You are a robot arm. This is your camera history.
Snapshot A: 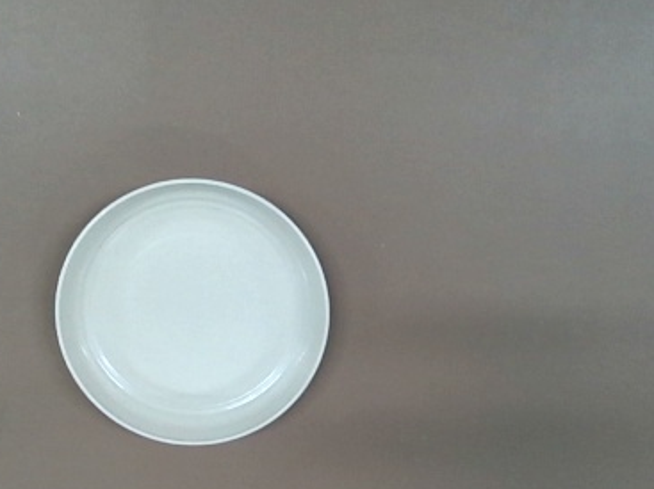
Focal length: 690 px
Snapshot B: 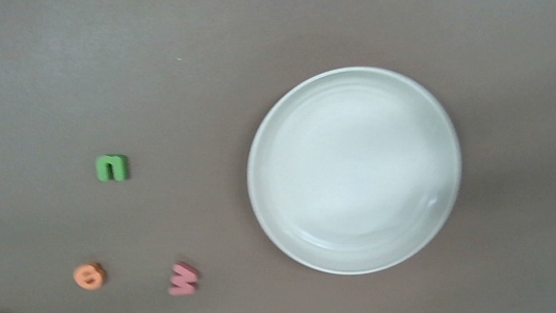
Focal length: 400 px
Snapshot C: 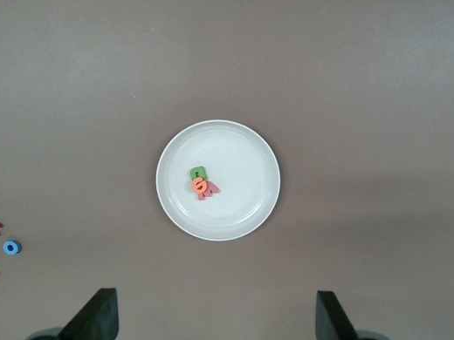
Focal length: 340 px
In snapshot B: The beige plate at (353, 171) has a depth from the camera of 39.4 cm.
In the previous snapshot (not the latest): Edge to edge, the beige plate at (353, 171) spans 20.0 cm.
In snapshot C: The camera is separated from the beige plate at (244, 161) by 55.5 cm.
